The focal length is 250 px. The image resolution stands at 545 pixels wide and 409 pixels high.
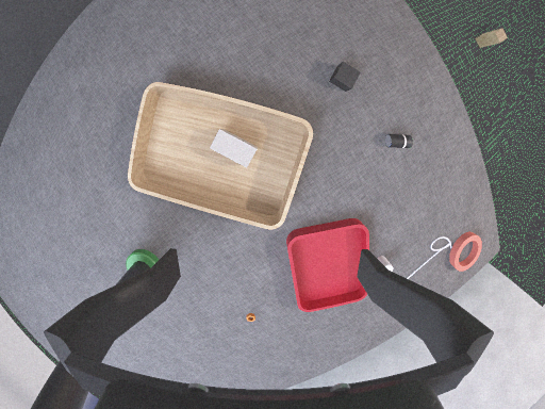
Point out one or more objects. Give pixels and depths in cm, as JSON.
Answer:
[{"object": "bin", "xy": [208, 175], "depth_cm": 44.0}, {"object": "tray", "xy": [327, 263], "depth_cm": 50.3}, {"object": "block", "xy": [233, 147], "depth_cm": 38.9}, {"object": "cube", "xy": [344, 77], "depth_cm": 36.0}, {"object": "battery", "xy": [398, 141], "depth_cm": 40.4}]

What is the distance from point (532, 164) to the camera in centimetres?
137.6

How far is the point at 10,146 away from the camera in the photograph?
39.3 centimetres

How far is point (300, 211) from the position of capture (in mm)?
469

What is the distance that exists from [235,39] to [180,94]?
0.462 feet

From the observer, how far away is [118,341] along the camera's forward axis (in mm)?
592

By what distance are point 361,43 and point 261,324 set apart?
0.66 m

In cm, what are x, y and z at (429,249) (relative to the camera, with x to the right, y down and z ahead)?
(38.4, 11.1, 50.8)

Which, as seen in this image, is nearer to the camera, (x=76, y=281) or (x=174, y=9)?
(x=174, y=9)

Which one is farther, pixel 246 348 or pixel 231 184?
pixel 246 348

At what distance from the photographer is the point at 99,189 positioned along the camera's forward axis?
44.3cm

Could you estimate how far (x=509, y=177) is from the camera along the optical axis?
55.62 inches

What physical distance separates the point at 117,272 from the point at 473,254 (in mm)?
938

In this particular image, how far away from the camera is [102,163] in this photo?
0.43 metres

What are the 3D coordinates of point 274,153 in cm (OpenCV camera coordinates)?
(0.3, -9.0, 43.1)

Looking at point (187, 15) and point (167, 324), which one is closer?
point (187, 15)

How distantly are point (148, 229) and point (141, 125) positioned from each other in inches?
8.76

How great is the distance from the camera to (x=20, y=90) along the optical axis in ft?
1.09
